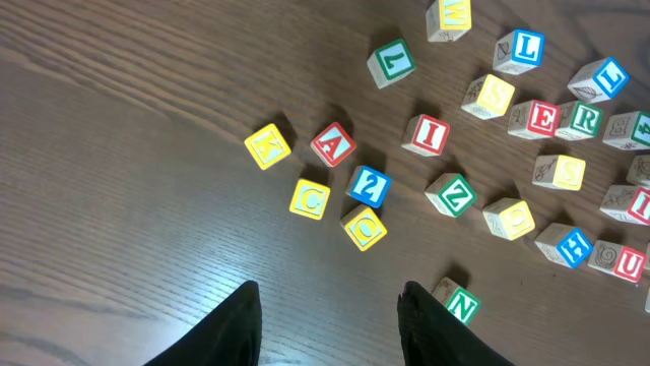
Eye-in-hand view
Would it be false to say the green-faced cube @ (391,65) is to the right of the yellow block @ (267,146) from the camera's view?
no
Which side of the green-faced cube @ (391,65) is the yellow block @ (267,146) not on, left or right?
right
